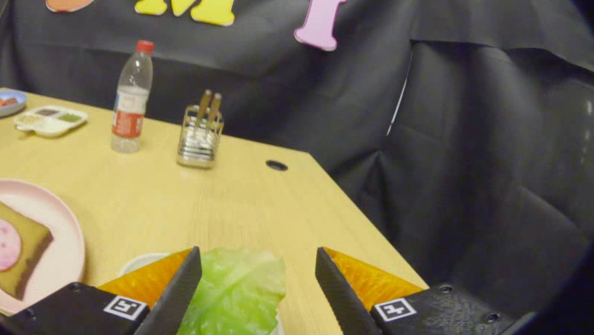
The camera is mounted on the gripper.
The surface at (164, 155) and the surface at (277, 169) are 26 centimeters apart.
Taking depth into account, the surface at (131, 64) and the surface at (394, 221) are 93 centimeters apart.
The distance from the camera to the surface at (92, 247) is 17 centimeters.
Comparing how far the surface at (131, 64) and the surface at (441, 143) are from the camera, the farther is the surface at (441, 143).
